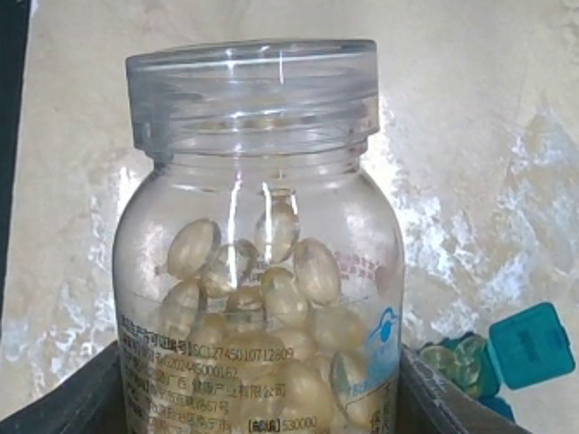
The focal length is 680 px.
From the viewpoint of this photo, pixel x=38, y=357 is 31 cm away.
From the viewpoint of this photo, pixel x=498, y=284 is 32 cm away.
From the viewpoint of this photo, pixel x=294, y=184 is 10 cm away.
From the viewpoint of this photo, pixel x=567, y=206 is 33 cm away.
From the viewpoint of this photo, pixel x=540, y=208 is 33 cm away.
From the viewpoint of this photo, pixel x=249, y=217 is 10 cm away.
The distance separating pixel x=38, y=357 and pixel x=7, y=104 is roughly 13 cm.
